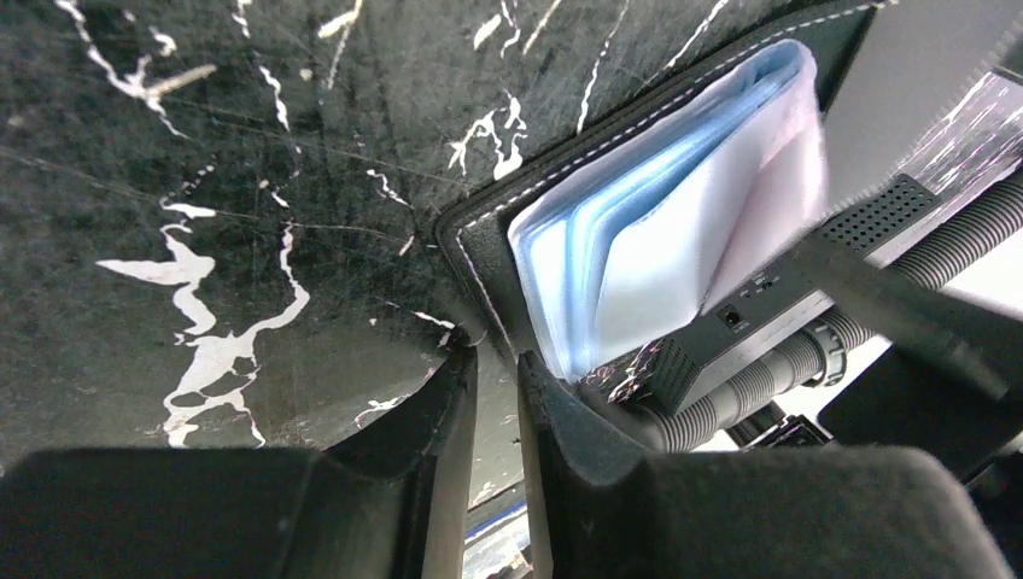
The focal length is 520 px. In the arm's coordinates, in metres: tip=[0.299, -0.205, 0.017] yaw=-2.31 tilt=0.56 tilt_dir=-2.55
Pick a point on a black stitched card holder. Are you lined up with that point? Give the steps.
Black stitched card holder: at (477, 258)
Going straight down, the gripper lands at: (488, 348)
Error right in the picture: about -0.001 m
Error up in the picture: about 0.046 m
Picture right, in the arm's axes = (cos(yaw), sin(yaw)) = (cos(-2.31), sin(-2.31)) = (-0.674, -0.739)
Picture up, in the arm's axes = (-sin(yaw), cos(yaw)) = (0.739, -0.674)
Move = error right * picture right + error up * picture up = -0.001 * (-0.674, -0.739) + 0.046 * (0.739, -0.674) = (0.035, -0.030) m
New position = tip + move = (0.299, -0.205) + (0.035, -0.030) = (0.334, -0.235) m
Length of the move = sqrt(0.035^2 + (-0.030)^2) = 0.046 m
Lined up (within 0.02 m)? 0.046 >= 0.02, so no
